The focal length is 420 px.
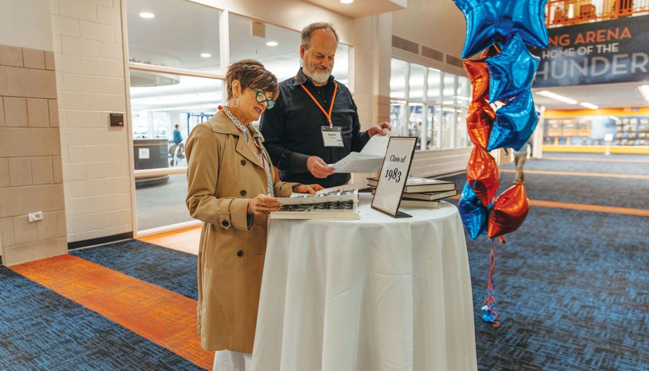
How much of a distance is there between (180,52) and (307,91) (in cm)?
408

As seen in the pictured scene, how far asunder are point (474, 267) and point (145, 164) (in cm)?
384

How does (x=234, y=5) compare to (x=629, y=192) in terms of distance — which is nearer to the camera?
(x=234, y=5)

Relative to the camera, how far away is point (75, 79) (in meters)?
4.16

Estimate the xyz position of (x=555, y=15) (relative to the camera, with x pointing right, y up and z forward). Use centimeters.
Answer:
(430, 318, 777)

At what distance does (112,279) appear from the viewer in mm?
3436

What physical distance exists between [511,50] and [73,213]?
167 inches

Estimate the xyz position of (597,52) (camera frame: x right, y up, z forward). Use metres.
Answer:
(3.15, 1.53, 4.80)

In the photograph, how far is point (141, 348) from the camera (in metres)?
2.32

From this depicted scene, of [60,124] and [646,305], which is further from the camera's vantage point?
[60,124]

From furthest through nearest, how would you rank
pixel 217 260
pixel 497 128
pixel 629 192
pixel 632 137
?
pixel 632 137
pixel 629 192
pixel 497 128
pixel 217 260

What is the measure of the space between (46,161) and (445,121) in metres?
11.4

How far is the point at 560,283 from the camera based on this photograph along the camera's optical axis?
3.41 metres

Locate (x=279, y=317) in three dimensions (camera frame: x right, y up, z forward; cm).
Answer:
(-16, -46, 144)

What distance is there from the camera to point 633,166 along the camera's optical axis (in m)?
15.6

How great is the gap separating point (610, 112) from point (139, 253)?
32048mm

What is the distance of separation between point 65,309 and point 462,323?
105 inches

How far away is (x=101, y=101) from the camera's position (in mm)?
4359

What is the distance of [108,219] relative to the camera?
454 cm

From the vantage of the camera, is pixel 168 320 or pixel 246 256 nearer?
pixel 246 256

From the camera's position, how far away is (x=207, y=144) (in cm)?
141

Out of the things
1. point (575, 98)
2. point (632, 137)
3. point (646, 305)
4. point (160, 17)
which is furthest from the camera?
point (632, 137)

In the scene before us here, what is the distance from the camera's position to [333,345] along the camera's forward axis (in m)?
1.26
